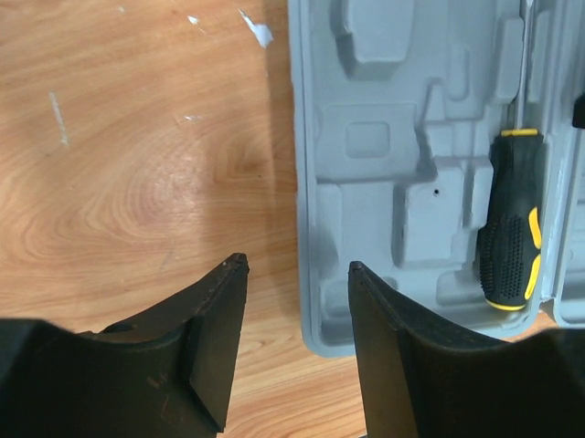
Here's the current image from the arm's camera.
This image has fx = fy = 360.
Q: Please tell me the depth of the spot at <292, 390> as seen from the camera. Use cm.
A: 19.8 centimeters
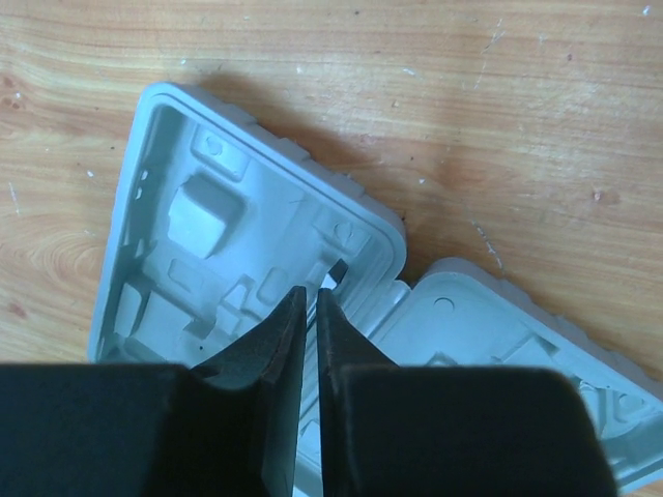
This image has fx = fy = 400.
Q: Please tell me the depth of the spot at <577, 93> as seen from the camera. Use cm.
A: 12.9 centimeters
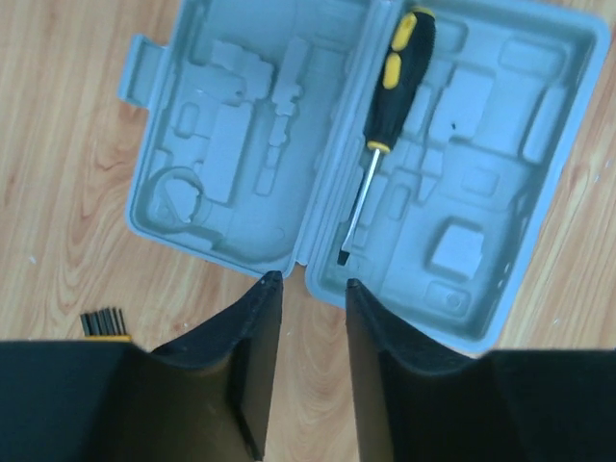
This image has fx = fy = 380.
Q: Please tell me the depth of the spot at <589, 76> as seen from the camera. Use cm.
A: 20.3 centimeters
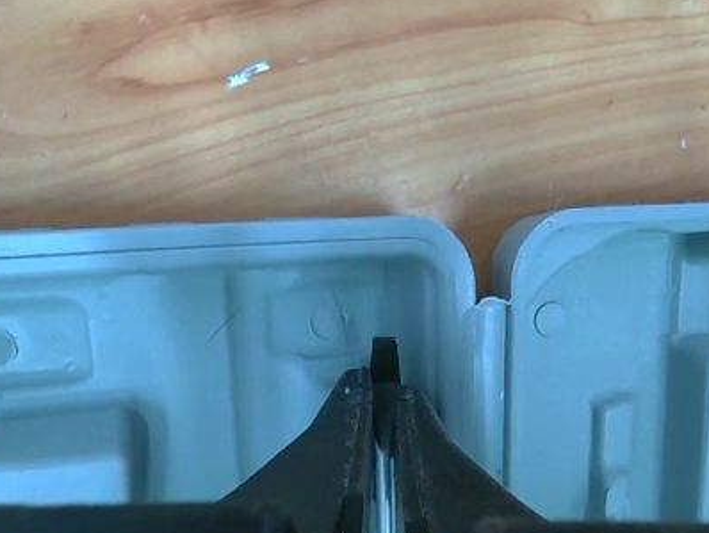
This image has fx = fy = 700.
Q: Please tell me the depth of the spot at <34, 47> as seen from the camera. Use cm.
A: 13.7 centimeters
